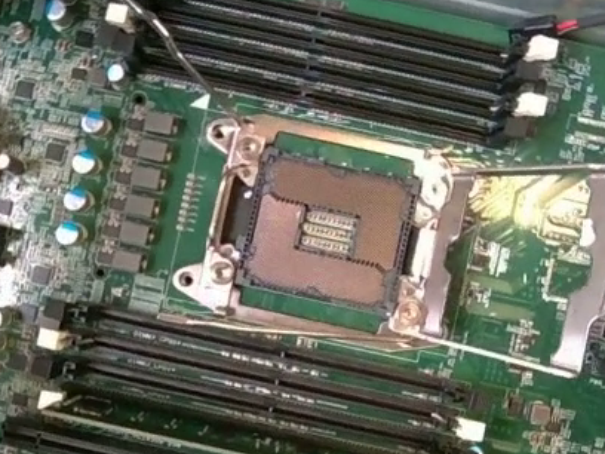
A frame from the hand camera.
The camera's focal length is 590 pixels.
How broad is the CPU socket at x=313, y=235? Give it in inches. 2.3in
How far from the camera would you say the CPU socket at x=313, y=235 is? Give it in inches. 8.7in
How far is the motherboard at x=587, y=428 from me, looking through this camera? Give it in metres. 0.218m
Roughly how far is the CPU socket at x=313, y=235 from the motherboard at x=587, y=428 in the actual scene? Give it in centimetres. 12.6cm
